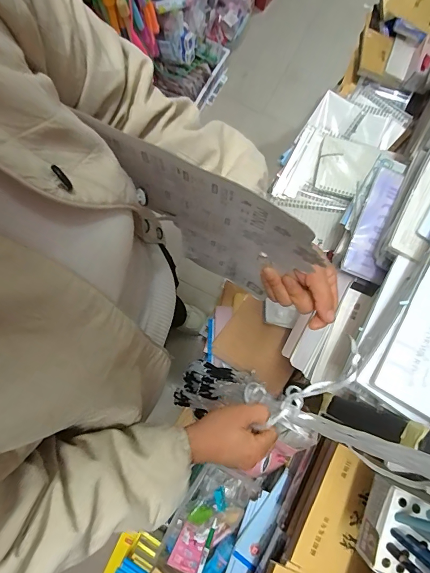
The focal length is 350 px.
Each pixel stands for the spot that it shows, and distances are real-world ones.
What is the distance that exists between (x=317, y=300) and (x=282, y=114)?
148.0cm

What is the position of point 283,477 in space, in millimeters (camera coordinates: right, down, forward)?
(134, 370, 691)

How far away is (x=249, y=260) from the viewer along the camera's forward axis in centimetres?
39.7

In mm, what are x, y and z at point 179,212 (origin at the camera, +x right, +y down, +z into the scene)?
(-37, -77, 363)

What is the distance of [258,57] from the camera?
61.04 inches

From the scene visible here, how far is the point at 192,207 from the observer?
0.336 meters

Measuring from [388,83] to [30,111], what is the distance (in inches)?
43.04

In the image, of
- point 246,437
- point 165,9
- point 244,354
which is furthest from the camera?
point 165,9

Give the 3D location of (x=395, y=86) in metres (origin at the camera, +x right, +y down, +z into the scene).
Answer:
(0.501, -0.557, 0.982)

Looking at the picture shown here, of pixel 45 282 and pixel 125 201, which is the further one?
pixel 125 201

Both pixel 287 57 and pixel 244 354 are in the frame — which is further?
pixel 287 57

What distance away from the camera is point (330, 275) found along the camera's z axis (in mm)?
383

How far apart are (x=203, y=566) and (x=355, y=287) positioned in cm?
62.7

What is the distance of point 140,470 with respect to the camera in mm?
367

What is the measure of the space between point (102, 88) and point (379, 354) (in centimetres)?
36.0

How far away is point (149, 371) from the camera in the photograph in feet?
1.376

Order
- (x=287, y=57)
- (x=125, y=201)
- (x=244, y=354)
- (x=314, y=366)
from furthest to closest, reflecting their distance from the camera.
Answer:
(x=287, y=57) → (x=244, y=354) → (x=314, y=366) → (x=125, y=201)

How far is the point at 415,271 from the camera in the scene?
448mm

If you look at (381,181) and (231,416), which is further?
(381,181)

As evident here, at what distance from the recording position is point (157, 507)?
0.374 meters

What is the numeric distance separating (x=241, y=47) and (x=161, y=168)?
1.595 meters

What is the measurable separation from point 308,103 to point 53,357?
5.306 ft

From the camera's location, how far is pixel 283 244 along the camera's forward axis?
31.9 cm
